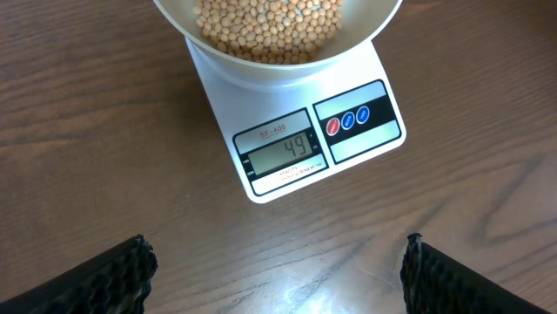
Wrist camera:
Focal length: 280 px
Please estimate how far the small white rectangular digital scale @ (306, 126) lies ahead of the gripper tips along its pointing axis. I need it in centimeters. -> 16 centimeters or so.
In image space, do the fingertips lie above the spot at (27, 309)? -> Yes.
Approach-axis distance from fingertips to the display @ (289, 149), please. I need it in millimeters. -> Close to 151 millimeters.
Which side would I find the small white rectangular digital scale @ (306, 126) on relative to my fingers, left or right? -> I'm going with right.
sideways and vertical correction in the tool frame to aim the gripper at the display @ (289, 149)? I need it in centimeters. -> It's 1 centimeter right and 3 centimeters down in the gripper's frame.
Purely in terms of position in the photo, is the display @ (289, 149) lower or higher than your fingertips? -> The display @ (289, 149) is higher in the photo.
